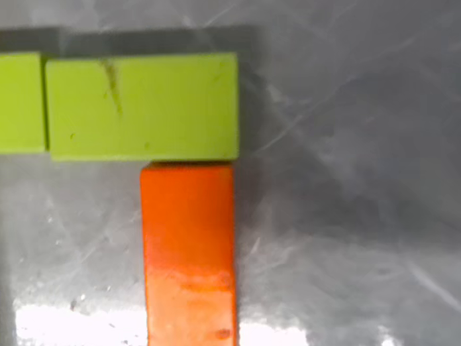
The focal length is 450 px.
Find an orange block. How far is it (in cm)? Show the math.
Position in the image: (187, 279)
Edge pixels: (147, 312), (236, 309)
Apparent size = sqrt((236 - 147)^2 + (312 - 309)^2) = 89 px
Actual size: about 2.9 cm
Distance = focal length * actual size / apparent size = 450 * 2.9 / 89 = 14.7 cm
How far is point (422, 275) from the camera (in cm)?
14.5
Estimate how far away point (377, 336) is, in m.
0.149
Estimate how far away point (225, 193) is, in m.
0.136
